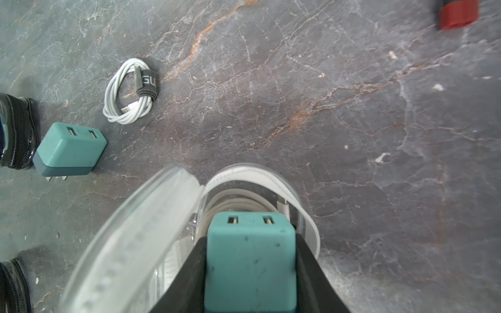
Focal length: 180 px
Question: If the red plug were pushed toward the left edge of the photo, would it get horizontally farther from the teal cube charger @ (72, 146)?
Answer: No

Question: If the photo were cut vertically halfway between the red plug and the teal cube charger, would the red plug be on the left or right piece?
Answer: Right

Question: Considering only the teal cube charger and the red plug, is the teal cube charger in the foreground or the background?
Answer: The background

Question: If the image is revealed gradually from the bottom up, which of the red plug or the teal cube charger appears last?
Answer: The red plug

Question: Pushing a blind up over this picture from the bottom, which disappears first: the teal cube charger or the red plug?
Answer: The teal cube charger

